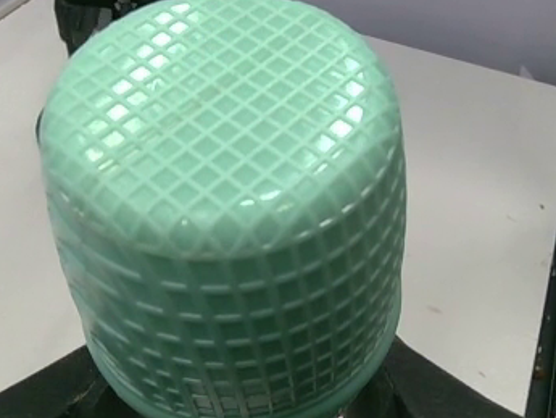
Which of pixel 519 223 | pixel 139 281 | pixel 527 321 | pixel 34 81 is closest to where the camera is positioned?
pixel 139 281

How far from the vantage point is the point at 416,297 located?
53.1cm

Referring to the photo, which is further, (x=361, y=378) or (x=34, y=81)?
(x=34, y=81)

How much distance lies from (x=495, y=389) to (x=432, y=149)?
0.280 m

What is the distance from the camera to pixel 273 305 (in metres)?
0.063

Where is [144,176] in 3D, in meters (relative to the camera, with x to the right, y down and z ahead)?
(-0.012, -0.003, 0.058)

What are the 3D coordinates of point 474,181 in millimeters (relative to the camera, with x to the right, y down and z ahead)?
(199, -27, 637)

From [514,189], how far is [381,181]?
0.613 metres

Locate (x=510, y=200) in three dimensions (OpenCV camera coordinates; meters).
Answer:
(0.229, -0.008, 0.621)

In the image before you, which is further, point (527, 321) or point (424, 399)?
point (527, 321)

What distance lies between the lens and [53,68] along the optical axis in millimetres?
741

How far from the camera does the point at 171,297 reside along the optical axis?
0.200ft

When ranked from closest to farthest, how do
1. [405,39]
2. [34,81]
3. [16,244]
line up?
[16,244]
[34,81]
[405,39]

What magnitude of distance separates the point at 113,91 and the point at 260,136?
16mm

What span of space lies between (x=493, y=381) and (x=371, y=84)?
46.5 cm

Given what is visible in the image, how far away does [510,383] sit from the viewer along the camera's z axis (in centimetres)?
47.8

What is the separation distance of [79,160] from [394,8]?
2.737 ft

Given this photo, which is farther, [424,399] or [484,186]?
[484,186]

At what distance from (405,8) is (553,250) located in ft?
1.315

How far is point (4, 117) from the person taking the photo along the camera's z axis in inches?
26.55

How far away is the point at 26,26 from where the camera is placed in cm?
80.1

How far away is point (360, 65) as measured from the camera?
0.068m

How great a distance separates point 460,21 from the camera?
813 millimetres
